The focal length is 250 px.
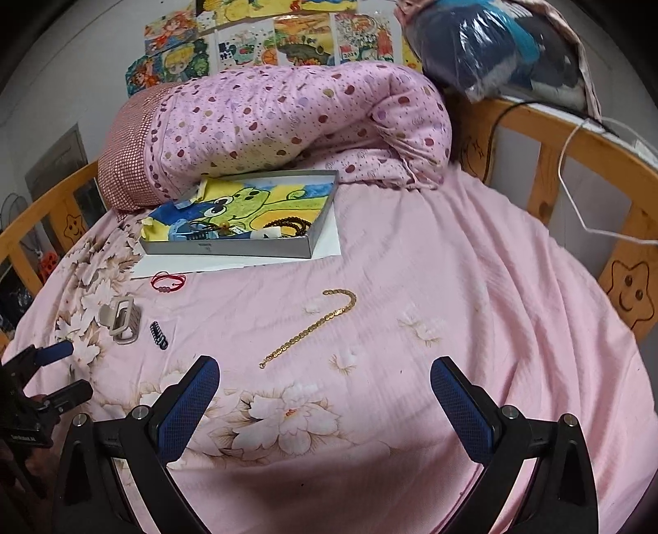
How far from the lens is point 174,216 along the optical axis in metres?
0.47

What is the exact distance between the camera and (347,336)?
23.2 cm

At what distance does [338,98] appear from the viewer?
1.181ft

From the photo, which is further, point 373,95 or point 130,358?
point 373,95

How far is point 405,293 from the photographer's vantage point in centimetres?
25.4

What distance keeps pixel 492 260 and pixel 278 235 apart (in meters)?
0.26

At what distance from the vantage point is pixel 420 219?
0.34 meters

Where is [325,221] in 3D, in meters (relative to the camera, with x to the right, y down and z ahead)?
(0.001, -0.103, 0.393)

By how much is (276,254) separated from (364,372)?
0.676 ft

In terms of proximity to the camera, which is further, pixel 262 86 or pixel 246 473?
pixel 262 86

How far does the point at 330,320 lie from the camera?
250mm

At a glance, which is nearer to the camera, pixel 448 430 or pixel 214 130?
pixel 448 430

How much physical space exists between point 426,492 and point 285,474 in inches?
3.93

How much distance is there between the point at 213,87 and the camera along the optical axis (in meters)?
0.43

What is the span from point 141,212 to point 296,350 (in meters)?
0.66

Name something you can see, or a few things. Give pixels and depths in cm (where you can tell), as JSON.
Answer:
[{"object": "gold chain", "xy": [313, 327]}, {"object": "black chain clip", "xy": [158, 335]}, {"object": "grey tray", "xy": [230, 247], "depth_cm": 34.5}, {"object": "red cord bracelet", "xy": [167, 281]}, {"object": "wooden bed rail", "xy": [596, 164]}, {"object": "rolled pink dotted quilt", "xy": [288, 119], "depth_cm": 38.9}]

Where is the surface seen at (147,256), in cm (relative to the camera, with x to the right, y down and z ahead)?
(-33.9, -5.6, 39.8)

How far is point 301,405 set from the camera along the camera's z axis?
7.23 inches
